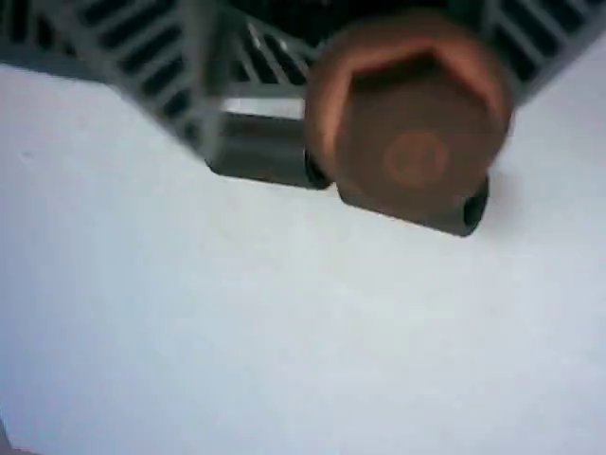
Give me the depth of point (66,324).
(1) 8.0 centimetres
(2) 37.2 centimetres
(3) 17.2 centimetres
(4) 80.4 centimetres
(3)
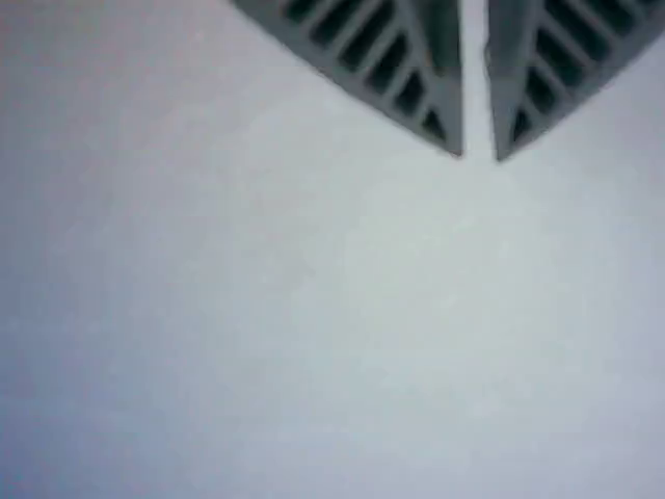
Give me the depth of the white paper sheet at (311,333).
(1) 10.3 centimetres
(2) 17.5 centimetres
(2)
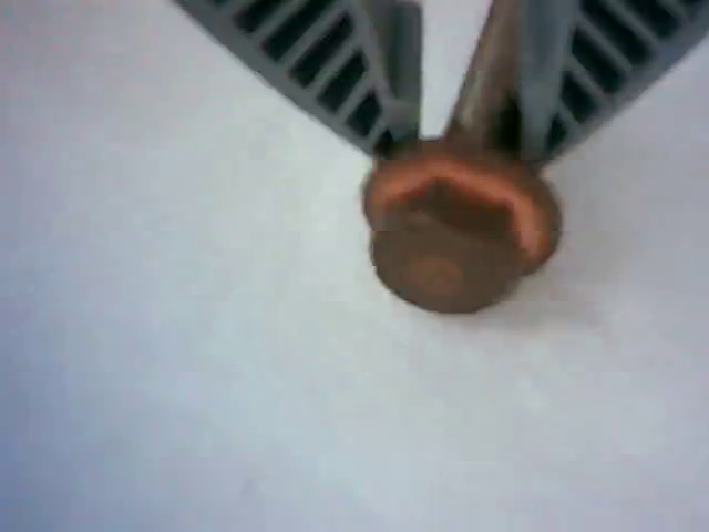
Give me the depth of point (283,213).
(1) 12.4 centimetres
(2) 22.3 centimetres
(1)
